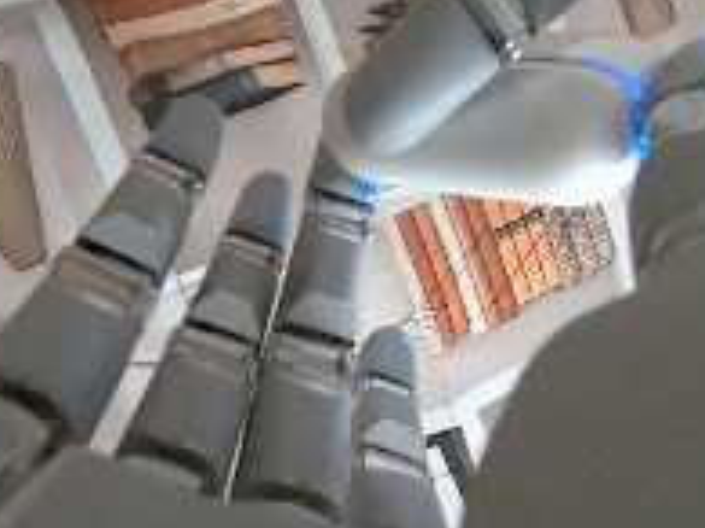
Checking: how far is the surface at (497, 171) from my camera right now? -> 13.4 cm
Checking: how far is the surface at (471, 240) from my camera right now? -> 61.9 cm
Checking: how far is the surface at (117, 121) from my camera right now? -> 53.1 cm
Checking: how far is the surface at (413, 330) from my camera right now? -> 59.8 cm
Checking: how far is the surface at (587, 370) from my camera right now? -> 6.1 cm
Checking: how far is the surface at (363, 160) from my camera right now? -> 12.7 cm
